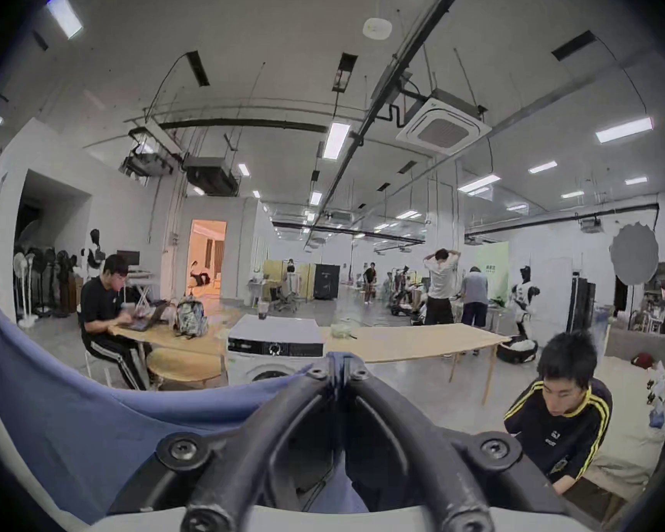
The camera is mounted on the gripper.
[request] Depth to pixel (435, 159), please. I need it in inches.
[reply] 224.5 inches.
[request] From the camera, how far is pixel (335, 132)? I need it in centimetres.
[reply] 309.2 centimetres.
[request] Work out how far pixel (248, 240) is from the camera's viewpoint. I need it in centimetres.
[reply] 587.4 centimetres.
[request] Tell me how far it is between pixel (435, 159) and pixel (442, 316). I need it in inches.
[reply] 195.2 inches.
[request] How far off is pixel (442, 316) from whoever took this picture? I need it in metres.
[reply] 3.202 metres.
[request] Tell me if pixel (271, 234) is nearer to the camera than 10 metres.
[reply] Yes.
